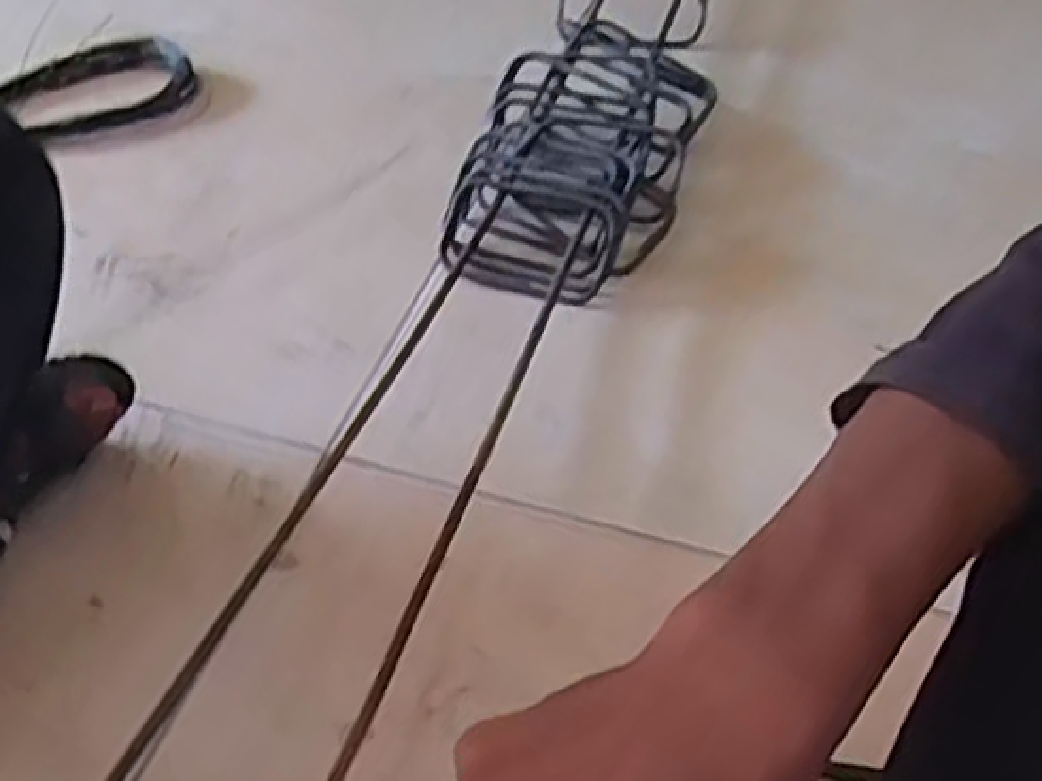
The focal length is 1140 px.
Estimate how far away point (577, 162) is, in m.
0.950
